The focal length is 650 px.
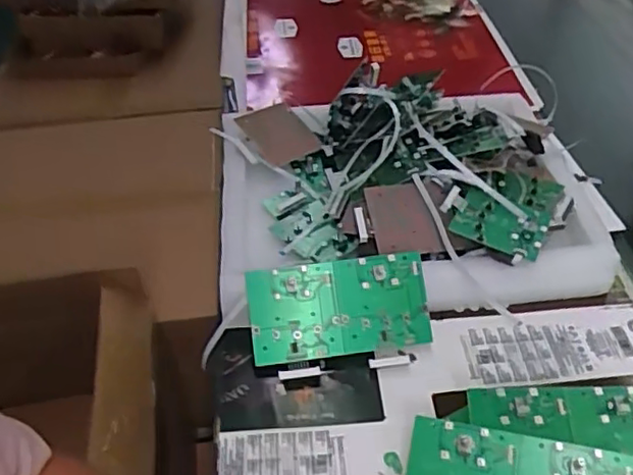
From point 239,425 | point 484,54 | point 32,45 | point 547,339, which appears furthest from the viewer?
point 32,45

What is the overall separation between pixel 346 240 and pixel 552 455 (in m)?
0.26

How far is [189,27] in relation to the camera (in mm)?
1226

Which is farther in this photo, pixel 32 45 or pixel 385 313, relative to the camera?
pixel 32 45

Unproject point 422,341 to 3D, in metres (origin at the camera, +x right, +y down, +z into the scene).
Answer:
(0.090, 0.088, 0.546)

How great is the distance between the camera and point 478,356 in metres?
0.55

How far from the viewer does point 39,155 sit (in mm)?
1074

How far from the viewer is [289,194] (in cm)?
66.3

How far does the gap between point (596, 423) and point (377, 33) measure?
0.71 m

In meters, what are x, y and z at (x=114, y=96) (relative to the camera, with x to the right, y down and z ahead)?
(-0.391, -0.274, 1.264)

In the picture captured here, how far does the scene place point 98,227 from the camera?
0.98 m

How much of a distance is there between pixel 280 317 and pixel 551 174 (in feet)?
1.06

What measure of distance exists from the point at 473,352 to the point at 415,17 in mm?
654

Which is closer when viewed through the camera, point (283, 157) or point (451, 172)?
point (451, 172)

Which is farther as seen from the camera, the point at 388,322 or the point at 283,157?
the point at 283,157

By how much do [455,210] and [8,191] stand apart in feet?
2.45

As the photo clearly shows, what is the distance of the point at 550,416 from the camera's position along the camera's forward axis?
18.56 inches

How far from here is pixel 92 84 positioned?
4.166 ft

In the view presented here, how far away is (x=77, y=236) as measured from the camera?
0.98 m

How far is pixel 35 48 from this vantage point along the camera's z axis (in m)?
1.27

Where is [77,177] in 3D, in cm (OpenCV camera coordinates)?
(-38.0, -9.5, 103.8)

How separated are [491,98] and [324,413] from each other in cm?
44.0

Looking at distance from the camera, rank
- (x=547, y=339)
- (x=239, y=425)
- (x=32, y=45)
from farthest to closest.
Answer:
(x=32, y=45), (x=547, y=339), (x=239, y=425)
